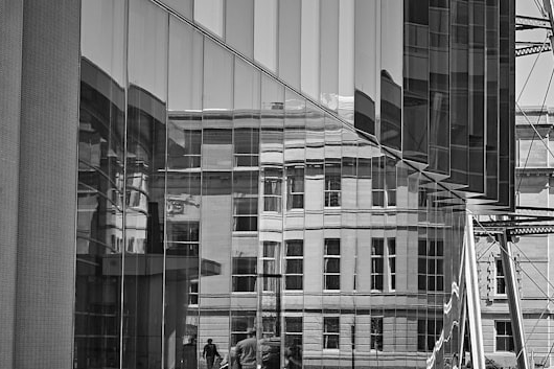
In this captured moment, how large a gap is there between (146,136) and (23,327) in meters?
2.88

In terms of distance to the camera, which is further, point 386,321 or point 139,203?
point 386,321

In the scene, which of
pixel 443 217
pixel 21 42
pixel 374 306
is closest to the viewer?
pixel 21 42

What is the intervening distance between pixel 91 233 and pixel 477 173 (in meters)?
20.1

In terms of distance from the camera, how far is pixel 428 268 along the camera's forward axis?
92.3ft

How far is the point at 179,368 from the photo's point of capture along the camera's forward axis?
44.3 ft

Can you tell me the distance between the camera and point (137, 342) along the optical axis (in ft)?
40.9

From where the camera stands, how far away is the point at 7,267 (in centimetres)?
1025

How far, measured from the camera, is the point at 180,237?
13.7m

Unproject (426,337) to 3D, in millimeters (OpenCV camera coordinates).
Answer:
(3083, 3136, 27940)

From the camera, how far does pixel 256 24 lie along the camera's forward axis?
16.7 metres

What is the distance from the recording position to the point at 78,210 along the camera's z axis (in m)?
11.5

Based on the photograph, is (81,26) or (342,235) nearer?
(81,26)

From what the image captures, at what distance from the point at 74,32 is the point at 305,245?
7.83 metres

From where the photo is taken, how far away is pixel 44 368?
1078cm

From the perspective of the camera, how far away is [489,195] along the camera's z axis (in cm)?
3293

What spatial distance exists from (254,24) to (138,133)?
437 centimetres

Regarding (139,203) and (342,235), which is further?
(342,235)

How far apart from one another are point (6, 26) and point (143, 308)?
11.3ft

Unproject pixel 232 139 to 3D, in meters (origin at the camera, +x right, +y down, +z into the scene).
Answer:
(-0.50, -0.51, 15.43)

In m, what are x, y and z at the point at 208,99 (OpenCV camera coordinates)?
(-0.74, -0.91, 14.63)

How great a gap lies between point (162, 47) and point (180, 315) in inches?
105

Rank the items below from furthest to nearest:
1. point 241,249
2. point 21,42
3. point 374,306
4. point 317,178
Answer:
point 374,306
point 317,178
point 241,249
point 21,42
